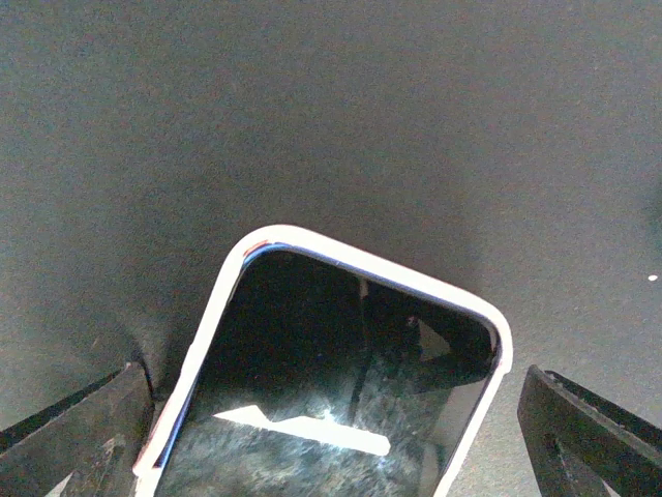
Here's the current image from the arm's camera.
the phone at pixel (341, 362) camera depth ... 99 mm
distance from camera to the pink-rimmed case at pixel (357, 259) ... 95 mm
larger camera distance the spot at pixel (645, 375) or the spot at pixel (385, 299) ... the spot at pixel (645, 375)
